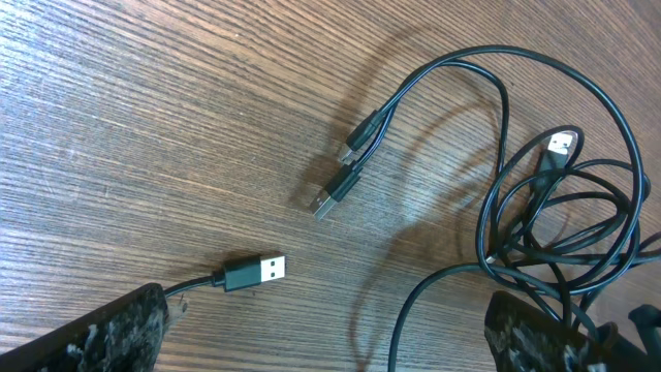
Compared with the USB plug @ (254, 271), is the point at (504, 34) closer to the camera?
no
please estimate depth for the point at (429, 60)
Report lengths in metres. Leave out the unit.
0.177
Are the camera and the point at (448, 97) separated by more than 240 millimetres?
no
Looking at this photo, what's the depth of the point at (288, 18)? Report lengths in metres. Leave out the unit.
0.146
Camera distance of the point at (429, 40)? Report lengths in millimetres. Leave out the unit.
174
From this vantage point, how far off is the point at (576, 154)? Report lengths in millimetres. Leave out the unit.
230
